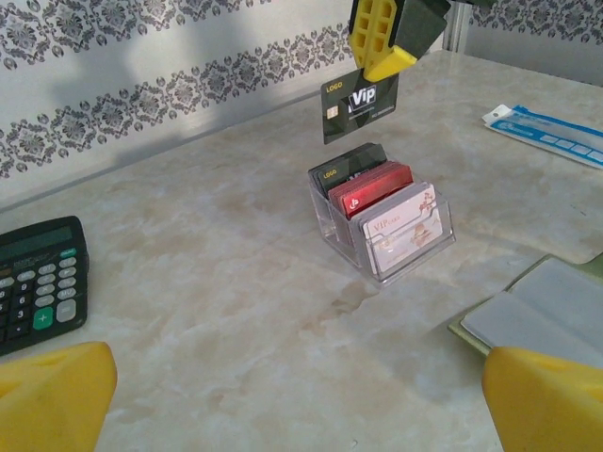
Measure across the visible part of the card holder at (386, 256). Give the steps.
Physical span ≈ 13.4 cm
Edges: (322, 235), (452, 227)
Span in the image = √((452 − 322)² + (235 − 227)²) = 130 px
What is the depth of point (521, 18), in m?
0.730
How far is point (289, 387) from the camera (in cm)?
29.0
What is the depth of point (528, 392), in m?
0.077
